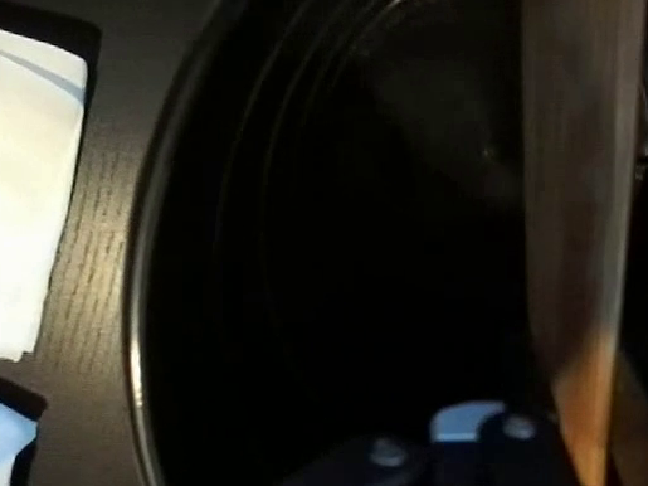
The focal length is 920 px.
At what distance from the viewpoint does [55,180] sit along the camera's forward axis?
1.491ft

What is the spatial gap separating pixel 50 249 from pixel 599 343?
364mm

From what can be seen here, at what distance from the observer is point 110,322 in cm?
48.2

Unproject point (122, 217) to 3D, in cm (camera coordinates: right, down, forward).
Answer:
(-9.8, -1.2, 46.7)

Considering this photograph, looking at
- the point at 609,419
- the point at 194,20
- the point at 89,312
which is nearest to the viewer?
the point at 609,419

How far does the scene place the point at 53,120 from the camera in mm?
442

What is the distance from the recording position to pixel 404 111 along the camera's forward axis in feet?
1.48

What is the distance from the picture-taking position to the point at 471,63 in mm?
446

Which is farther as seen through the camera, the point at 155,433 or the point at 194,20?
the point at 194,20

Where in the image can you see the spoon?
[586,108]

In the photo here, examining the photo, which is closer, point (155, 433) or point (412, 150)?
point (155, 433)

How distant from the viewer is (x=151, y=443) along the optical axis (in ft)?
0.66

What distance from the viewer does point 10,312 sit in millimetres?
475

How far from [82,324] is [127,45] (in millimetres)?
142

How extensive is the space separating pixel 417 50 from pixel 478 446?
1.122 ft

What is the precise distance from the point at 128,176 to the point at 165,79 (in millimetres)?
51

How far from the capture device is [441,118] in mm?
453

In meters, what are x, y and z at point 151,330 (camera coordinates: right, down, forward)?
(-0.036, 0.019, 0.198)
